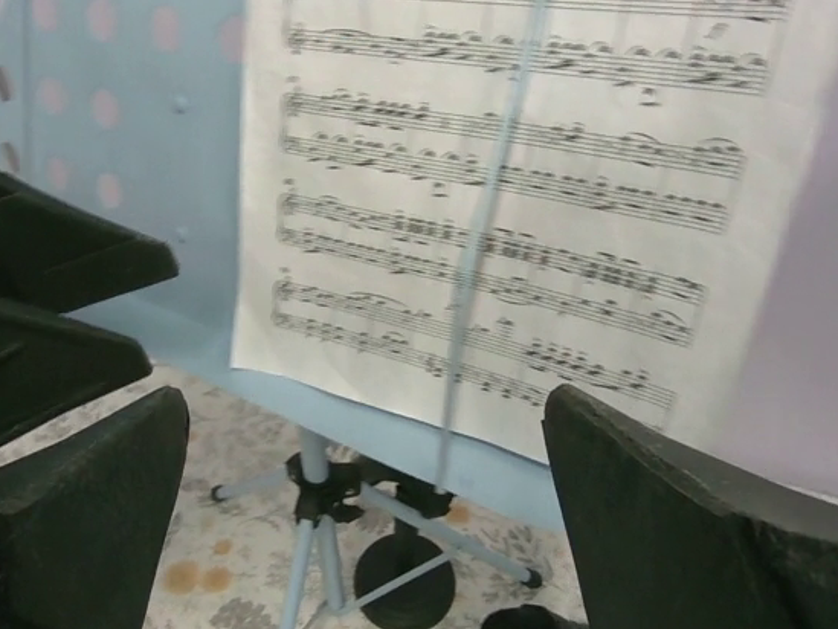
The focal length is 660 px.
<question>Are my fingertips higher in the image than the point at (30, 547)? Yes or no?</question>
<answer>Yes.</answer>
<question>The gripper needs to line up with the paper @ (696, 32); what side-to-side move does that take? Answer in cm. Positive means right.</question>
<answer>+10.1</answer>
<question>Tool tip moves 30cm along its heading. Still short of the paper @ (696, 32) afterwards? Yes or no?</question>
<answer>No.</answer>
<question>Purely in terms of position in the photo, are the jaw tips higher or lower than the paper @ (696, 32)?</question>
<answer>Lower.</answer>
